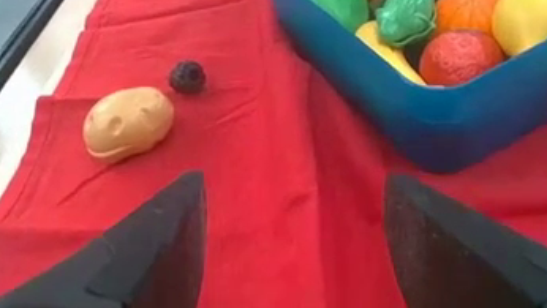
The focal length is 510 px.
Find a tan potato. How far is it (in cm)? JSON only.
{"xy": [130, 119], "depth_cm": 30.9}
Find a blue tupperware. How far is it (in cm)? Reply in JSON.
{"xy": [446, 125], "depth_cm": 22.9}
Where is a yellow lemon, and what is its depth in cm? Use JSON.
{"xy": [541, 7], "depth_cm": 25.1}
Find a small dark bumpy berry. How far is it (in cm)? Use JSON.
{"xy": [188, 73], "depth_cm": 35.3}
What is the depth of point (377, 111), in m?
0.27
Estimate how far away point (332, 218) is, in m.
0.26
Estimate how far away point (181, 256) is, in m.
0.08
